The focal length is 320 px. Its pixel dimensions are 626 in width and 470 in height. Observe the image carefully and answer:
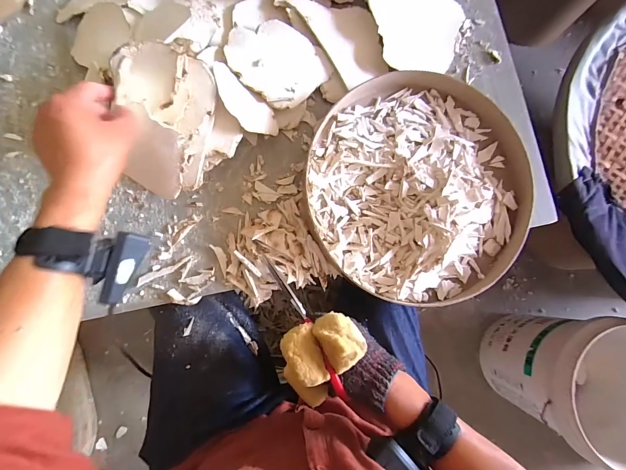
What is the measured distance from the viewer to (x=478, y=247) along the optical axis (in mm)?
434

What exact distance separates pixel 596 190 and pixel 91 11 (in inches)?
35.78

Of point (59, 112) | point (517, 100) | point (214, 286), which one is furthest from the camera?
point (517, 100)

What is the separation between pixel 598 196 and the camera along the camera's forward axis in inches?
24.86

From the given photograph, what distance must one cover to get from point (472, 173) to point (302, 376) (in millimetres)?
340

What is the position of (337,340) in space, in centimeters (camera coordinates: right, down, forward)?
(2.4, 10.2, 30.8)

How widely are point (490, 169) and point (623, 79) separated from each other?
20.58 inches

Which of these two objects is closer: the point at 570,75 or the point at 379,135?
the point at 379,135

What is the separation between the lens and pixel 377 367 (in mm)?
330

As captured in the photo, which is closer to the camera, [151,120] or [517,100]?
[151,120]

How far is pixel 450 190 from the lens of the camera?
0.418 meters

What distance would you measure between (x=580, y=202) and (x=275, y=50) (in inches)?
24.78

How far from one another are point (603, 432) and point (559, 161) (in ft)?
2.022

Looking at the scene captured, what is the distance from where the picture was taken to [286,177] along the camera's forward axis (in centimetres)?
44.4

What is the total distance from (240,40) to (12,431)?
0.453 m

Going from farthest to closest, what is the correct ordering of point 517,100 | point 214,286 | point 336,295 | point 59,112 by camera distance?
1. point 336,295
2. point 517,100
3. point 214,286
4. point 59,112

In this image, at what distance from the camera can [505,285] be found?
3.083 ft

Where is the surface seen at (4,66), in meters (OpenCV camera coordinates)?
(-0.425, -0.232, 0.440)

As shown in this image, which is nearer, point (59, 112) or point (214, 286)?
point (59, 112)

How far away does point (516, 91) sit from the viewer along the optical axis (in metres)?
0.470

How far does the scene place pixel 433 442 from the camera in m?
0.293

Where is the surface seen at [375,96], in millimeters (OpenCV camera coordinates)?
(87, -193, 446)

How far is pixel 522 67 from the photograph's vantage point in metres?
1.060
